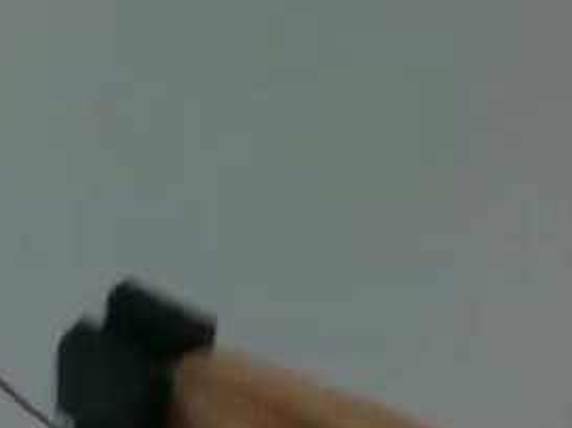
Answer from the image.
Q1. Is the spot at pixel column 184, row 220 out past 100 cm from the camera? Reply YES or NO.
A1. NO

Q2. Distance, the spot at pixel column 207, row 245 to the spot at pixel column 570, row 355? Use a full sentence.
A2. A string stretched from the spot at pixel column 207, row 245 to the spot at pixel column 570, row 355 would measure 22.7 cm.

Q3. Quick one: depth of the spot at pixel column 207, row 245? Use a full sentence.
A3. In this image, the depth of the spot at pixel column 207, row 245 is roughly 74.9 cm.

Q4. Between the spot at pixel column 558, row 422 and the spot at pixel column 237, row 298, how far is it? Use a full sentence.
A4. The vector from the spot at pixel column 237, row 298 to the spot at pixel column 558, row 422 has a length of 20.6 cm.

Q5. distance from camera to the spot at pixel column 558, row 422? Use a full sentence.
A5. The distance between the camera and the spot at pixel column 558, row 422 comes out to 78.3 cm.

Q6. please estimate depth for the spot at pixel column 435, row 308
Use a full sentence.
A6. The spot at pixel column 435, row 308 is at a depth of 77.2 cm.

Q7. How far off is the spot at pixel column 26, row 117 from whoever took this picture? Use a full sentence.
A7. The estimated depth of the spot at pixel column 26, row 117 from the camera is 73.1 cm.

